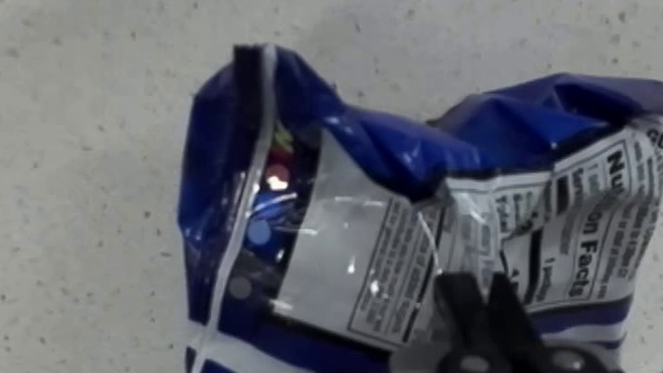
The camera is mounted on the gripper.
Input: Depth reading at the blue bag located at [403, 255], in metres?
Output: Around 0.163m
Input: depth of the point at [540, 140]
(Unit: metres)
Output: Around 0.164m
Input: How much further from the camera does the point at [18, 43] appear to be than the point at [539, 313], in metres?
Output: Around 0.072m
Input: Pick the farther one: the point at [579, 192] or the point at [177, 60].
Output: The point at [177, 60]
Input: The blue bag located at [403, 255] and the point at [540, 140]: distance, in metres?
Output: Around 0.035m
